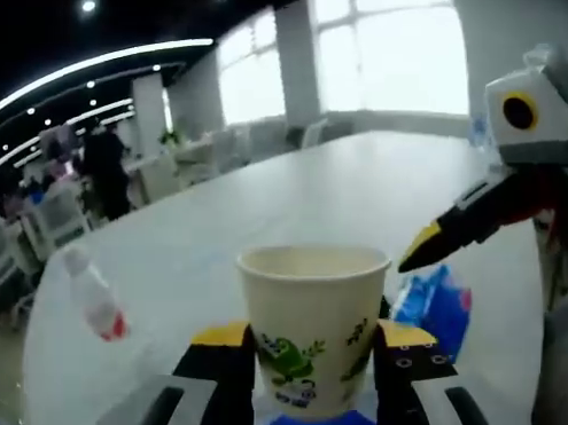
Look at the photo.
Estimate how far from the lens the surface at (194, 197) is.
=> 879 mm
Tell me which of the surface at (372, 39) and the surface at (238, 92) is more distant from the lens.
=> the surface at (238, 92)
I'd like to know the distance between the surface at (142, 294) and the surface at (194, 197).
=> 547 mm
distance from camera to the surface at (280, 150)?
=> 2660 mm
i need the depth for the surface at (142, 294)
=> 378 mm
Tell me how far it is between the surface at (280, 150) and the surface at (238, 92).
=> 1948 mm
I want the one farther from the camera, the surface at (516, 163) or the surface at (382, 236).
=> the surface at (382, 236)
